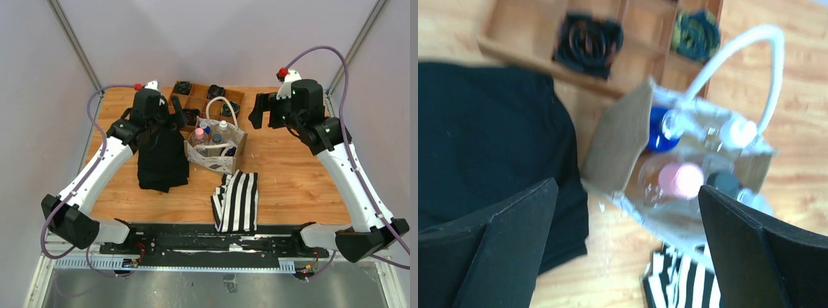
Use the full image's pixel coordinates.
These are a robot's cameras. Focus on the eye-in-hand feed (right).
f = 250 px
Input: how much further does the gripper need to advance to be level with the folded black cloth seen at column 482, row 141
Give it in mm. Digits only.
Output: 133
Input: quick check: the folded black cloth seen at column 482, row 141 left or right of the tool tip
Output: left
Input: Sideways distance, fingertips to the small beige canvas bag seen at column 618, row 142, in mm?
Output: left by 13
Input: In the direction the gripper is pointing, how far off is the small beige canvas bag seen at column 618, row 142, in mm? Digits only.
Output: 135
